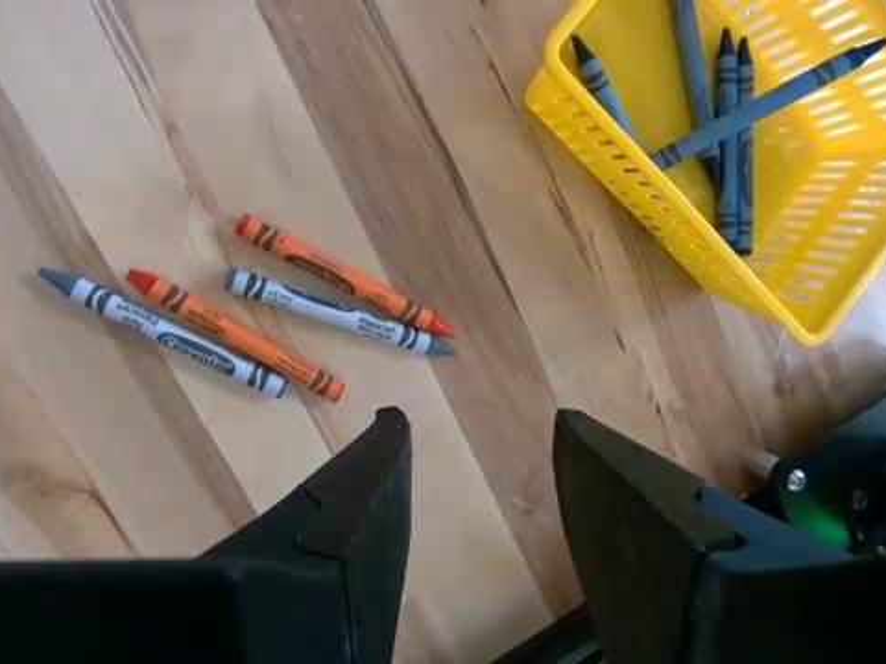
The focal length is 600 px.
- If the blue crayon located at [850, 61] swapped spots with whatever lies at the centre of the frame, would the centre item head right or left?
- Right.
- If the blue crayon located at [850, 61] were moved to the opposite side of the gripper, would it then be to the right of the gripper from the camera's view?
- No.
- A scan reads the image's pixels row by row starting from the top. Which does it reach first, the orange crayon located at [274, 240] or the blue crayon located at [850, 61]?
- The blue crayon.
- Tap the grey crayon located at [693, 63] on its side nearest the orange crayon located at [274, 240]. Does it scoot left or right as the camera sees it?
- Right.
